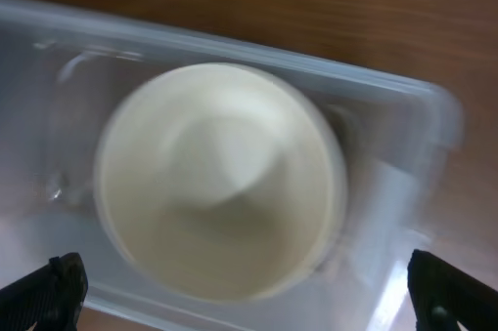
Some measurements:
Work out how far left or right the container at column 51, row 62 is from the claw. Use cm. 17.9 cm to the left
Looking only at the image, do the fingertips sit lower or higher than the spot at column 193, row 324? higher
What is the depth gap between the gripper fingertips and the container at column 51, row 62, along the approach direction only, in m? about 0.234 m
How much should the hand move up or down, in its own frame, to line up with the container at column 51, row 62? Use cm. 2.7 cm up
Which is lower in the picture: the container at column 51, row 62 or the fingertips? the fingertips
